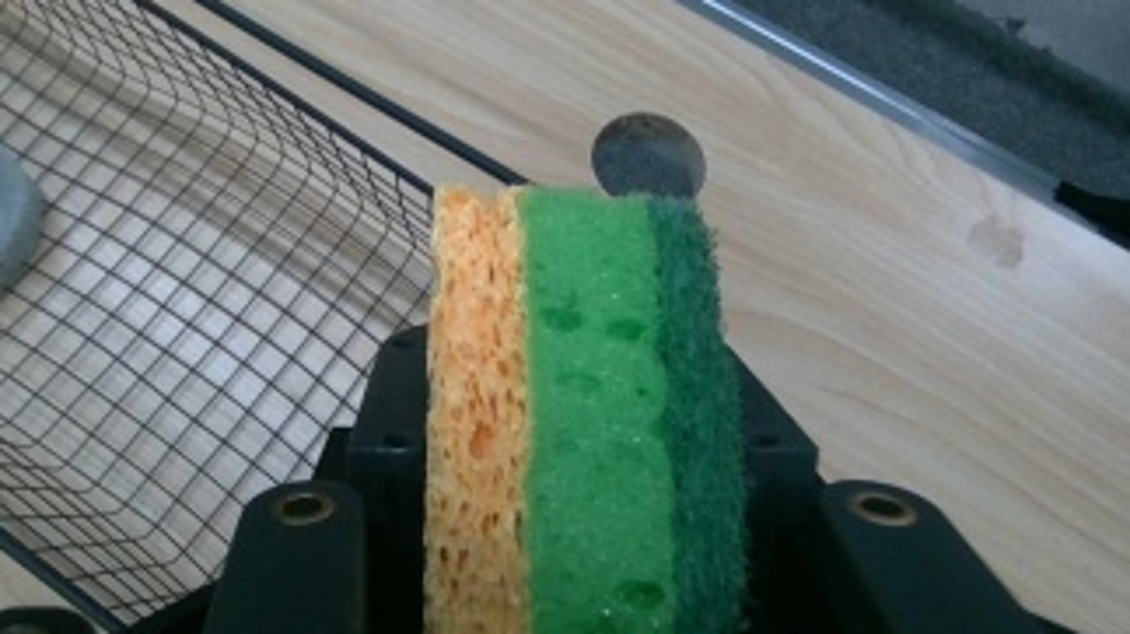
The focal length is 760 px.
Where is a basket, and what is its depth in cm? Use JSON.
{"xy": [138, 390], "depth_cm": 27.6}
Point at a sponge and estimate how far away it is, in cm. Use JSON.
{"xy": [585, 457], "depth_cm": 6.5}
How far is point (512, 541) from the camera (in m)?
0.064
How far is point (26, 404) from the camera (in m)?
0.271
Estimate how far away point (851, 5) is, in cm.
112.7
